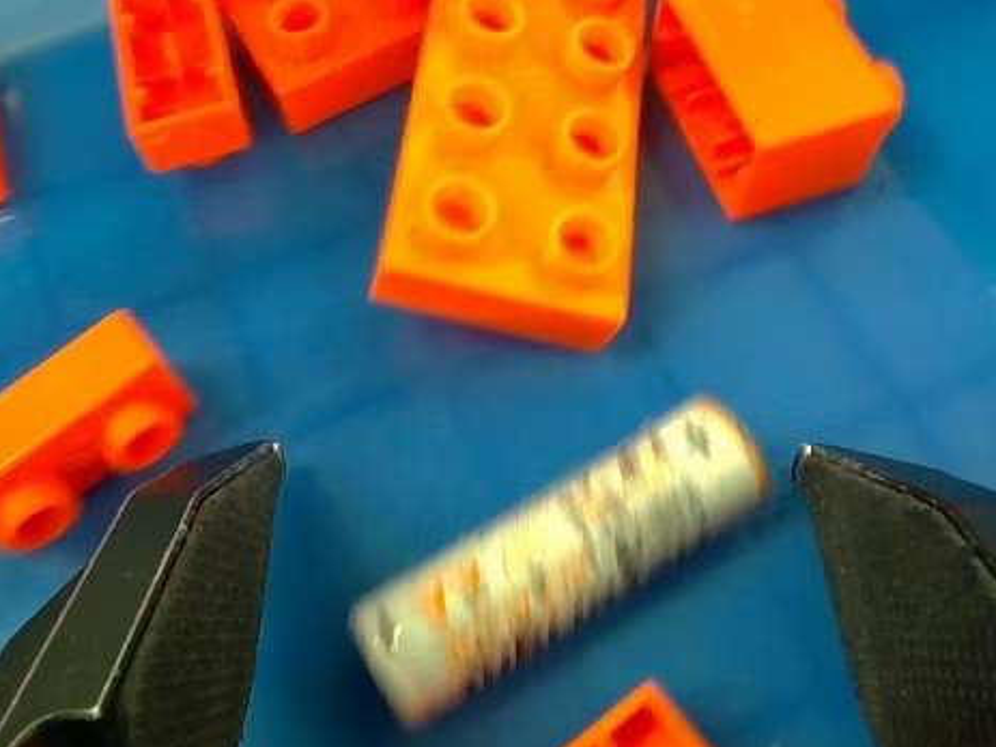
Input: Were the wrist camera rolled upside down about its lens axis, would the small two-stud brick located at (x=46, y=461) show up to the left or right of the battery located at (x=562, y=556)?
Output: right
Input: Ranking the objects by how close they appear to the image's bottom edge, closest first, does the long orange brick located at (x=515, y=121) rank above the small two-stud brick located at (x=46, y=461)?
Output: no
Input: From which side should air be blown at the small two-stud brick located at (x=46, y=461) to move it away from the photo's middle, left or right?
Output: right
